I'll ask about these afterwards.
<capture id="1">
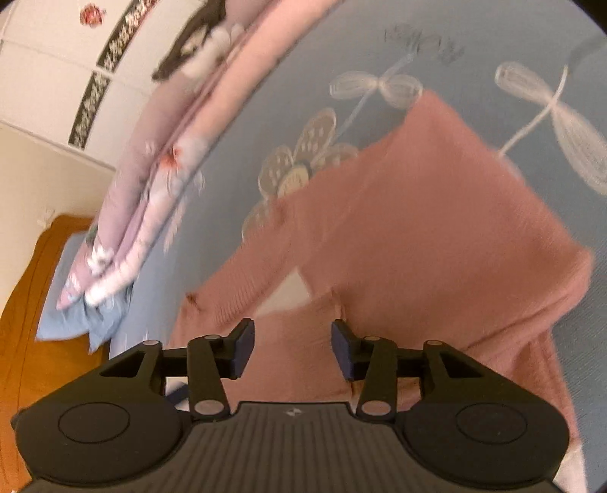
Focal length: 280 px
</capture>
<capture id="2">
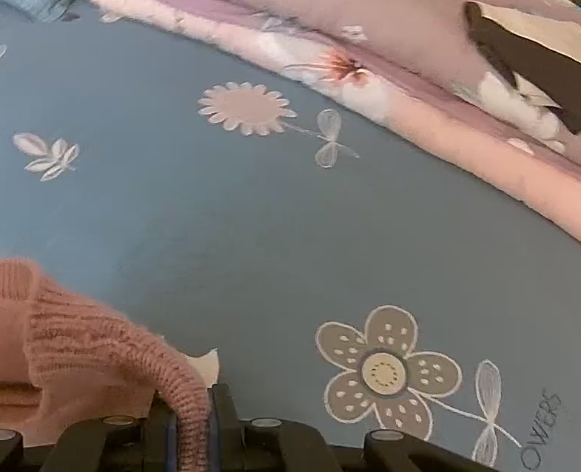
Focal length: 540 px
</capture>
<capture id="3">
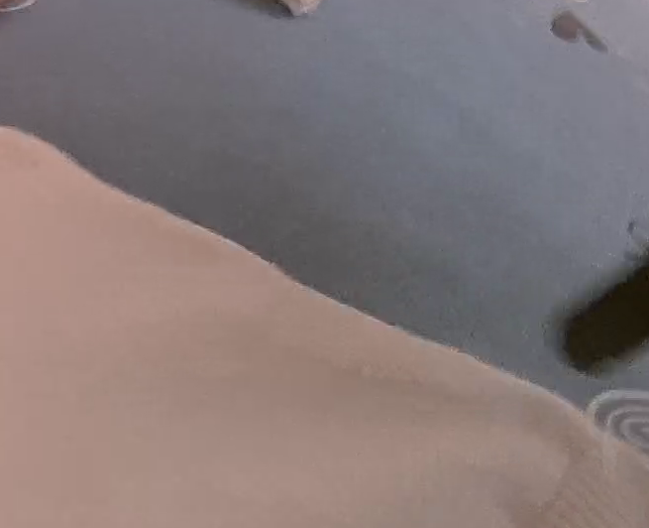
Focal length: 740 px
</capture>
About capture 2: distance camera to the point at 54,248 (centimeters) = 64.4
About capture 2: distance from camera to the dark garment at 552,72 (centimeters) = 71.2
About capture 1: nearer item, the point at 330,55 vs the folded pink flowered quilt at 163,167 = point at 330,55
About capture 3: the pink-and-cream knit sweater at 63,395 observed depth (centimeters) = 19.0
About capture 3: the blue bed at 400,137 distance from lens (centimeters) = 29.0
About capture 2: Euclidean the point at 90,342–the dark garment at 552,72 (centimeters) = 77.2
